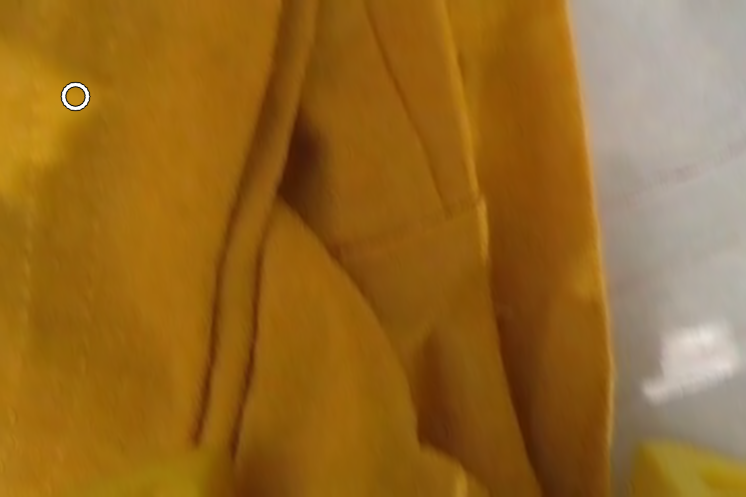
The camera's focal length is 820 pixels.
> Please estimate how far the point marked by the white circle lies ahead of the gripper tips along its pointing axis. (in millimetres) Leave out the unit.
26
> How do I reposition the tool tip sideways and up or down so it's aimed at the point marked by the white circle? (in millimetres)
left: 43, up: 38
